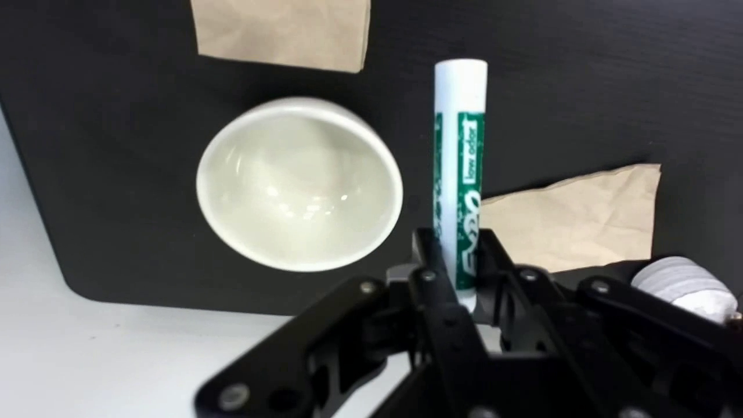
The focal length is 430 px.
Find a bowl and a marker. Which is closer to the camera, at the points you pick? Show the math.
Bowl: at (299, 180), depth ≈ 32.2 cm
Marker: at (458, 144), depth ≈ 14.7 cm
Depths: 14.7 < 32.2
Closer: marker
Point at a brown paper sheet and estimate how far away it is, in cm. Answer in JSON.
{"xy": [572, 218], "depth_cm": 36.6}
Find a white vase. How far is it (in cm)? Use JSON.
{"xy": [676, 283], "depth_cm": 37.9}
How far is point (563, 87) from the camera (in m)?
0.299
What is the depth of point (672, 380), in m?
0.102
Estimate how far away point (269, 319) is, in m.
0.514
